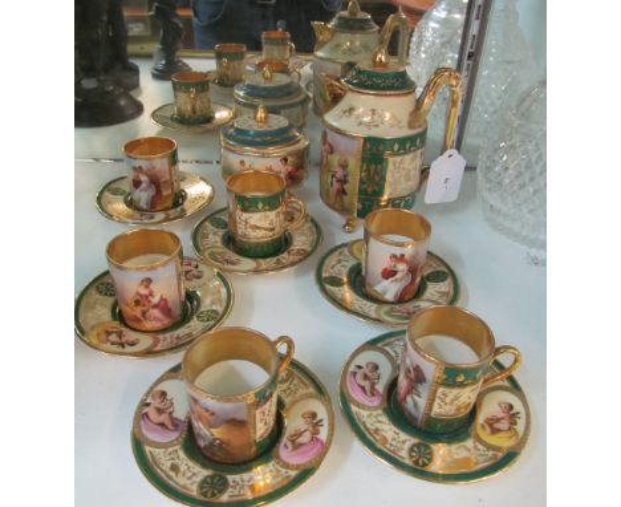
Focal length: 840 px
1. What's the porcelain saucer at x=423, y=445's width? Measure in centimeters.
approximately 11.9 centimeters
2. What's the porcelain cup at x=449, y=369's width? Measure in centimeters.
approximately 6.7 centimeters
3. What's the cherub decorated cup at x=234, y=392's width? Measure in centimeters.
approximately 5.5 centimeters
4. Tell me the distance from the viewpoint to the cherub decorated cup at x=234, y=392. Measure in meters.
approximately 0.523 meters
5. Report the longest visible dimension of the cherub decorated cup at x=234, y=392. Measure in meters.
approximately 0.081 meters
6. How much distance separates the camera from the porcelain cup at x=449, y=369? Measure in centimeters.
approximately 50.0 centimeters
